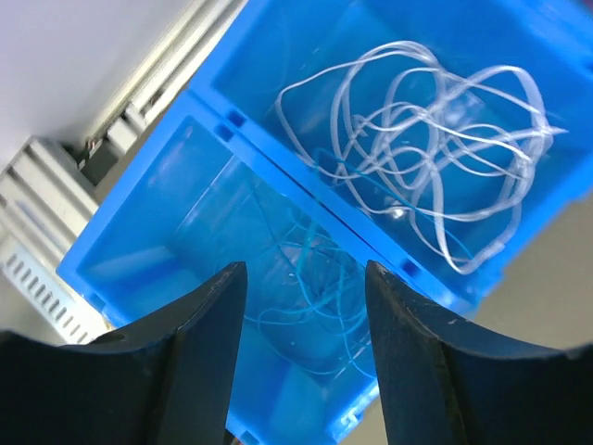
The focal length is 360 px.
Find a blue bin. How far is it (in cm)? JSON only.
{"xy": [200, 203], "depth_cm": 33.6}
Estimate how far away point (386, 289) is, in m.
0.108
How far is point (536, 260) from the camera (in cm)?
30.2
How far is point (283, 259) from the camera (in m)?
0.331
